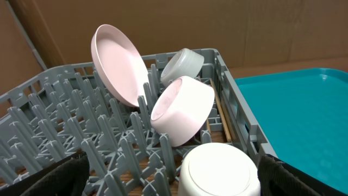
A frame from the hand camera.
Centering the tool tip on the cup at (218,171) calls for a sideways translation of 3.1 cm right.
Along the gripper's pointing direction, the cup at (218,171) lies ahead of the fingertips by 1.7 cm.
